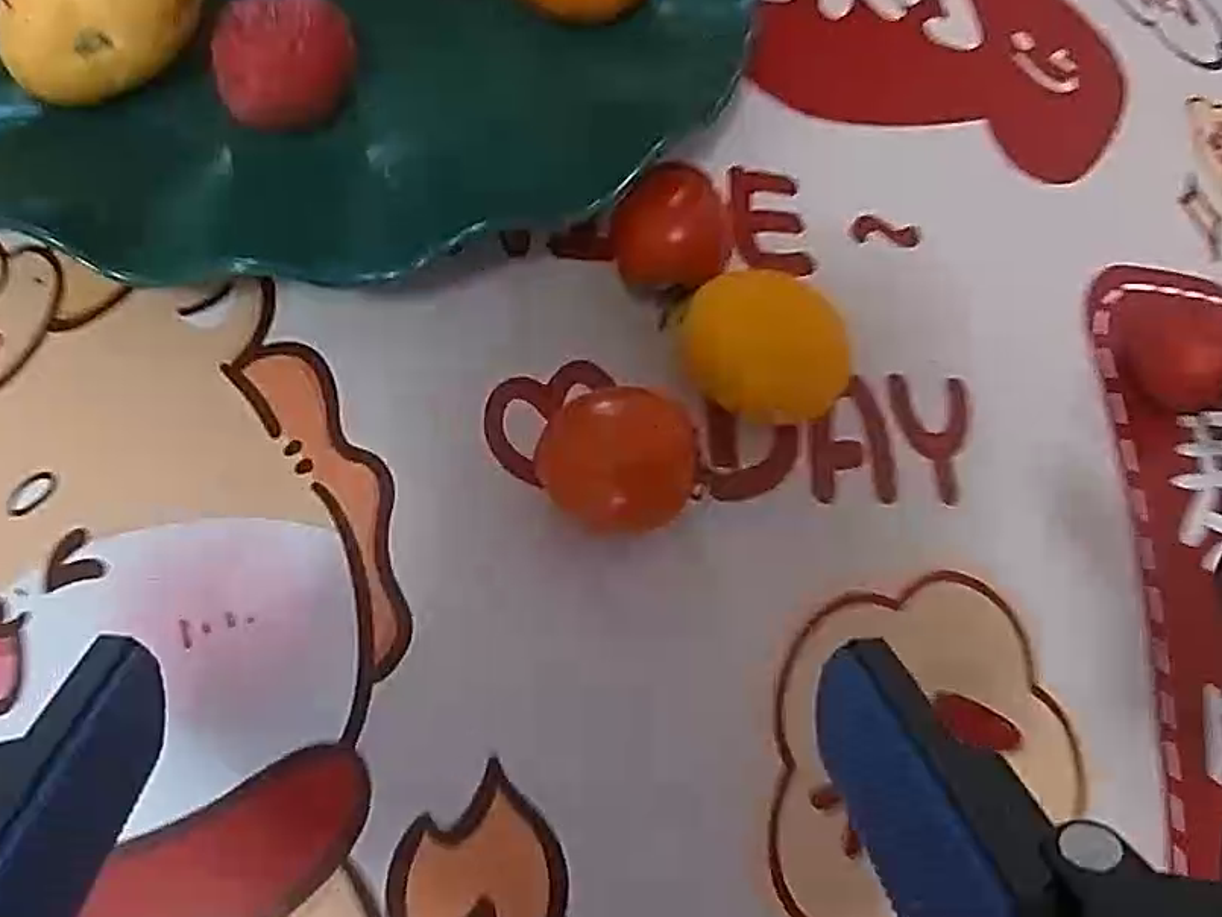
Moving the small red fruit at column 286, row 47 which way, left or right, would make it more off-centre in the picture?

left

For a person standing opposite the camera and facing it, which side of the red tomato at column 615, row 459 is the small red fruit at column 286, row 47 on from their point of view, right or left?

right

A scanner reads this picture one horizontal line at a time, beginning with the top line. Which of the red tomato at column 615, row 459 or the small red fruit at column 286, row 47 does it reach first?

the small red fruit

